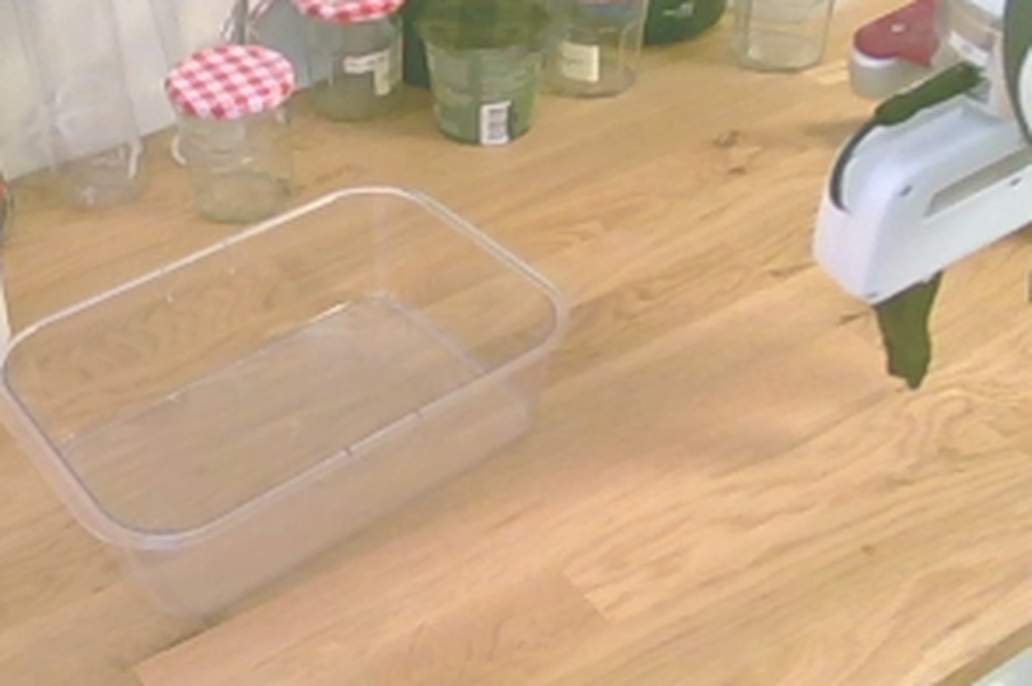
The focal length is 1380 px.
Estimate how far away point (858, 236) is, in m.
0.550
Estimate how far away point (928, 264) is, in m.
0.576
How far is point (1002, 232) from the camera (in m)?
0.585
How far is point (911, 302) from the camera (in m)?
0.603
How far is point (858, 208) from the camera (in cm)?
54.5
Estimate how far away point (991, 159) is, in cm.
55.0
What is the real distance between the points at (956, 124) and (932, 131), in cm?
1.0
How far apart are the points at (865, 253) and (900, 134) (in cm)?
4.9
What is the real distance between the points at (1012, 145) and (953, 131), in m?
0.032
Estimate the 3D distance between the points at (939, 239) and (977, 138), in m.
0.049
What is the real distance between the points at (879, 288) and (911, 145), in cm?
6.6
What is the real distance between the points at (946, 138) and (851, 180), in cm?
3.8
